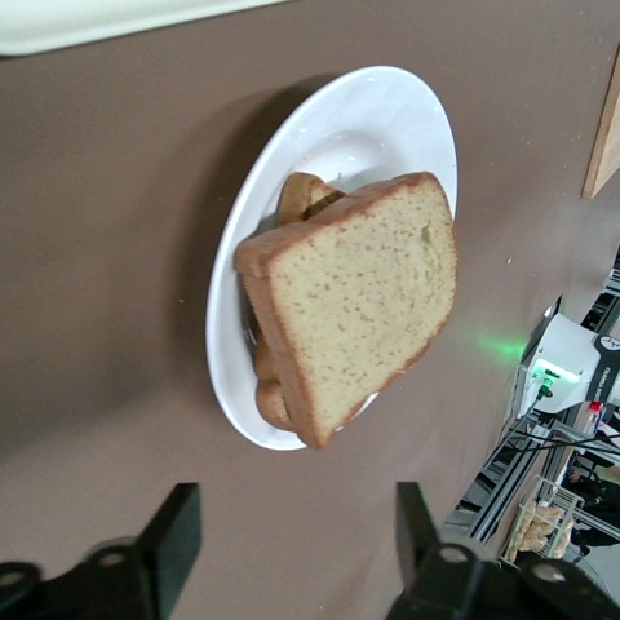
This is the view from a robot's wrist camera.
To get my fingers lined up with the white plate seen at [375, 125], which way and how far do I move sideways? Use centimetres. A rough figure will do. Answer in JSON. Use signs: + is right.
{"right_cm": 4}
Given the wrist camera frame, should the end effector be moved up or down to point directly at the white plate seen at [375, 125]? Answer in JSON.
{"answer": "up"}
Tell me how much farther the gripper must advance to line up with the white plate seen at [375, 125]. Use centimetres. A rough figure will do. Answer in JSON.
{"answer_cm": 12}
